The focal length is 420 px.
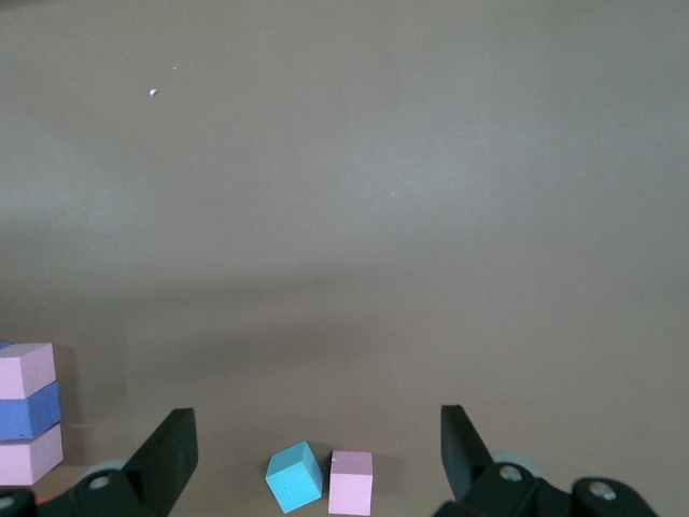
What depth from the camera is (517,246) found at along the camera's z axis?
596mm

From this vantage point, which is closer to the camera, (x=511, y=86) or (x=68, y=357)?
(x=511, y=86)

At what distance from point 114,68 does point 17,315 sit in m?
0.397

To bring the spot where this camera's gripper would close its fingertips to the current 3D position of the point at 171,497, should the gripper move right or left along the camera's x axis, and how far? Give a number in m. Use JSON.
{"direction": "left", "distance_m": 0.043}

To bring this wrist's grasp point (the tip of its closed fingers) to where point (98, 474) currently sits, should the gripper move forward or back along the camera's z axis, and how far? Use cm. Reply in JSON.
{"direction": "back", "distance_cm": 5.9}

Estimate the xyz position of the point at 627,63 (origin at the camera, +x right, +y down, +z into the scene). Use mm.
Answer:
(383, -270, 565)

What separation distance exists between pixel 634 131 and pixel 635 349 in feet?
1.027

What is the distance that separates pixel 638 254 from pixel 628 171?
4.71 inches

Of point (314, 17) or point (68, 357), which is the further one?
point (68, 357)

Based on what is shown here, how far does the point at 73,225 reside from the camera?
2.000ft

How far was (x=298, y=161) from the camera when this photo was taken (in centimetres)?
59.2

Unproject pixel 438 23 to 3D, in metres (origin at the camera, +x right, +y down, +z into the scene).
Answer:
(0.125, -0.325, 0.566)

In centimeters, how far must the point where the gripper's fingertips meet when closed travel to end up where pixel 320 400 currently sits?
49.0

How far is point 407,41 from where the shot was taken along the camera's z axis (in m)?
0.570

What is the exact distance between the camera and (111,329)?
0.626 m

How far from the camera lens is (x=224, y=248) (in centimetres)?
60.8

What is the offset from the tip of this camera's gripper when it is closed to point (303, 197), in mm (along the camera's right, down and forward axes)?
(-53, -149, 433)

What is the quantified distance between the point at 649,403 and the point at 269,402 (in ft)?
1.870

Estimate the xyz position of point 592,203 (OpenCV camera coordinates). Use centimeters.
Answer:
(34.8, -8.1, 58.7)

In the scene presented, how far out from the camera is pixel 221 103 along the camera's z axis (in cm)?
58.6

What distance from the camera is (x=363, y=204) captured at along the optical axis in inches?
23.45

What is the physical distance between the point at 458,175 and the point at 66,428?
2.335ft

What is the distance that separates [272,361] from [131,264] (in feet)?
0.833

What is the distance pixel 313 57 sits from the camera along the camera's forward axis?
575mm
